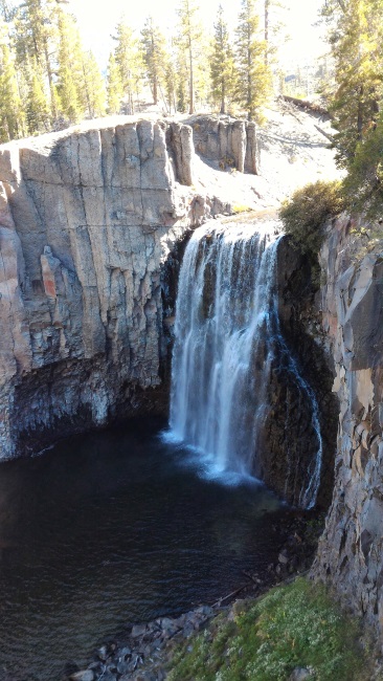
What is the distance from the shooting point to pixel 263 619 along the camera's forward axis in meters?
12.0

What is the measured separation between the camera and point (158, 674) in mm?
13062

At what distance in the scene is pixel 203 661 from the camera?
12.3 meters

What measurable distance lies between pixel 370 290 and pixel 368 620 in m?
6.39

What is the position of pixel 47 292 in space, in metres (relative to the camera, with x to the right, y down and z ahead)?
(-7.30, -2.42, 26.42)

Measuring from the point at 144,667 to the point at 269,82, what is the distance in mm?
40886

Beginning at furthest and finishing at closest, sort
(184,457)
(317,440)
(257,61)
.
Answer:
(257,61) > (184,457) > (317,440)

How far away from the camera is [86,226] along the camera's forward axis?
87.6 ft

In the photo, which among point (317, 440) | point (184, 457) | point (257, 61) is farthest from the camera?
point (257, 61)

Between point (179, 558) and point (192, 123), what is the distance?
96.8 feet

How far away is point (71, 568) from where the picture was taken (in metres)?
18.3

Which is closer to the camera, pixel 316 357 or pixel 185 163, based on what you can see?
pixel 316 357

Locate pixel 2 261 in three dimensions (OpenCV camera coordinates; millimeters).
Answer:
(-8958, -3747, 24688)

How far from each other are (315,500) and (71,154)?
63.2ft

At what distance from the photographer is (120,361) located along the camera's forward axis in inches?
1141

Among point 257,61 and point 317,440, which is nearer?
point 317,440

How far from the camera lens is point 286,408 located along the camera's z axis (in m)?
21.2

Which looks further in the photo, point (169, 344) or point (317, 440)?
point (169, 344)

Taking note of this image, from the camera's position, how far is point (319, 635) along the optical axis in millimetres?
10398

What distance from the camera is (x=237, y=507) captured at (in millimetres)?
20328

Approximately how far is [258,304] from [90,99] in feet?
120

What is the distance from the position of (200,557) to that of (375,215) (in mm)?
12412

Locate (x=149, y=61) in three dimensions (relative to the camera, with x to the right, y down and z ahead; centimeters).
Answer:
(-413, -2717, 5072)
